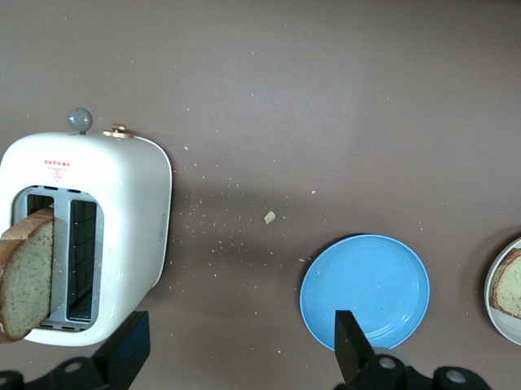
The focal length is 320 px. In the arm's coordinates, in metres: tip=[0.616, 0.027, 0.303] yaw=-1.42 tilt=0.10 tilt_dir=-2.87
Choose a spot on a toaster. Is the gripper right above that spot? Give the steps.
Toaster: at (123, 227)
Going straight down, the gripper lands at: (253, 200)
Offset right in the image: about -0.127 m
Offset up in the image: about 0.007 m, ignoring height (the point only appears below the landing spot because of the viewpoint)
Image right, in the arm's axes = (cos(yaw), sin(yaw)) = (cos(-1.42), sin(-1.42)) = (0.150, -0.989)
Image up, in the arm's axes = (-sin(yaw), cos(yaw)) = (0.989, 0.150)
Move = offset right * image right + offset up * image up = -0.127 * (0.150, -0.989) + 0.007 * (0.989, 0.150) = (-0.012, 0.127) m
Goal = tip + move = (0.616, 0.027) + (-0.012, 0.127) = (0.604, 0.154) m
Distance to move = sqrt((-0.012)^2 + 0.127^2) = 0.128 m
Lined up (within 0.02 m)? 0.128 >= 0.02, so no
